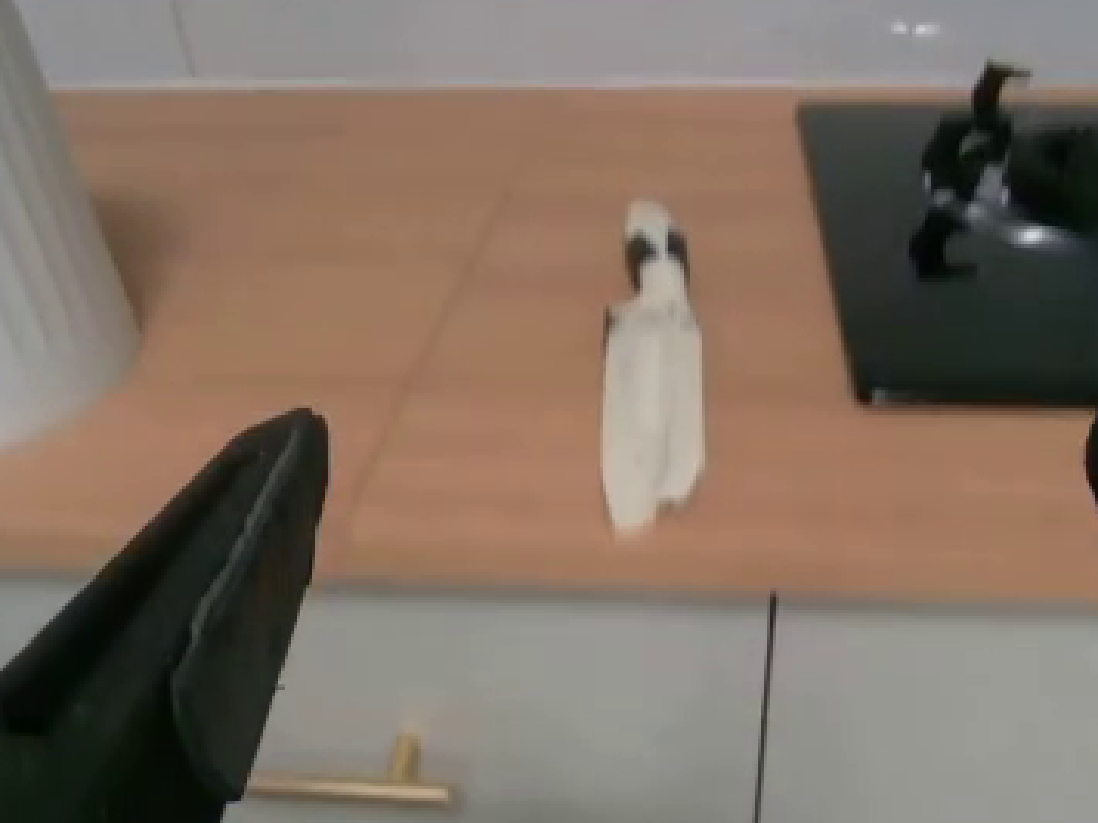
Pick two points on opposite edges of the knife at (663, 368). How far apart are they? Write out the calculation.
Physical span ≈ 4.4 cm
Edges: (601, 368), (703, 368)
Span in the image = 703 - 601 = 102 px
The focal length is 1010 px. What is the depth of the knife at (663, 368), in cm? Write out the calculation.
Depth = focal length × physical span / span in the image = 1010 × 4.4 / 102 = 43.6 cm
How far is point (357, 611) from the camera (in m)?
0.398
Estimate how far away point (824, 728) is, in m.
0.444
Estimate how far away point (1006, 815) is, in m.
0.484
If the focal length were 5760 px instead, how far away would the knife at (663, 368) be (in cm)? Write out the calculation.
Depth = focal length × physical span / span in the image = 5760 × 4.4 / 102 = 248.5 cm
